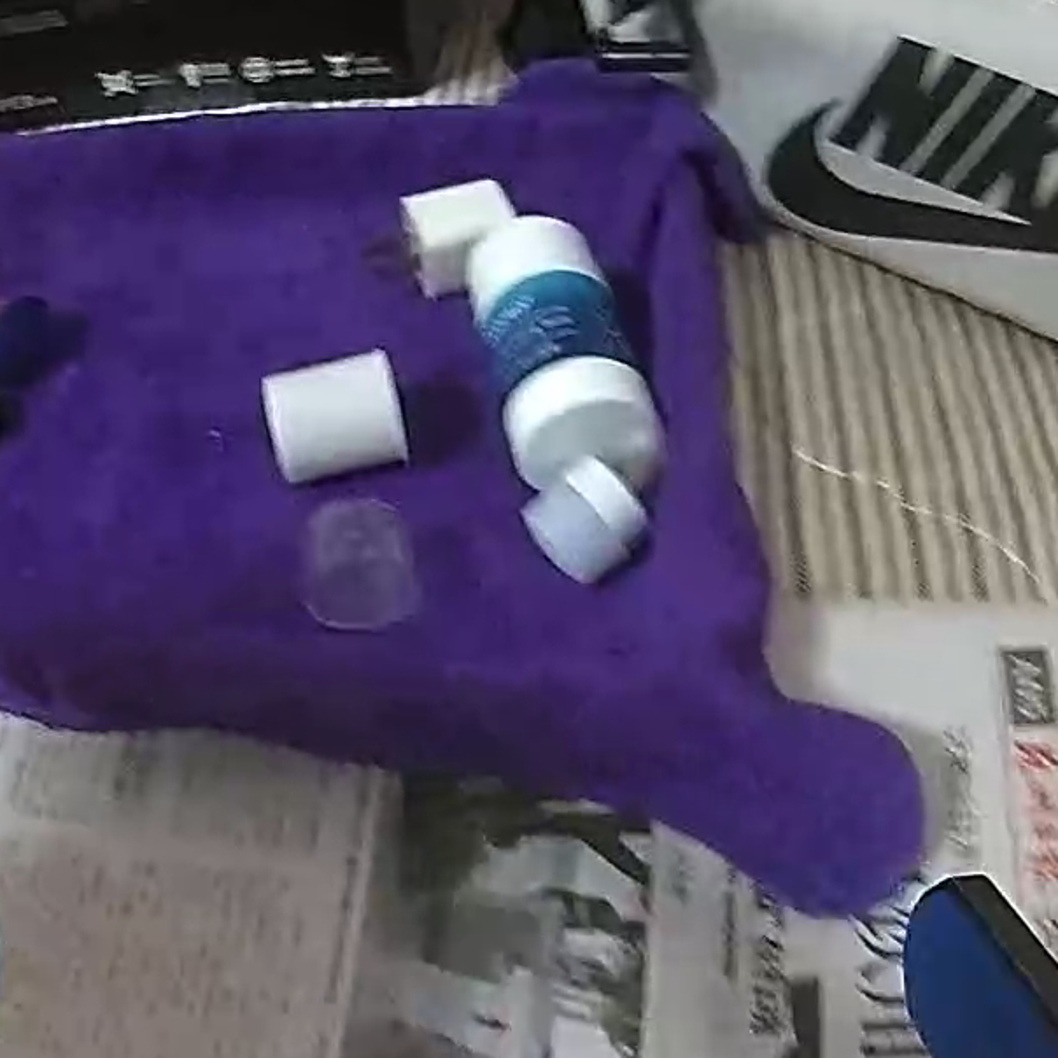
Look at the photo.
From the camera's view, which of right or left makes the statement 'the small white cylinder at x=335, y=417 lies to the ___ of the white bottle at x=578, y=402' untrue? Right
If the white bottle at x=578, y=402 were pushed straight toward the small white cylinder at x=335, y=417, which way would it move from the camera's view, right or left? Left
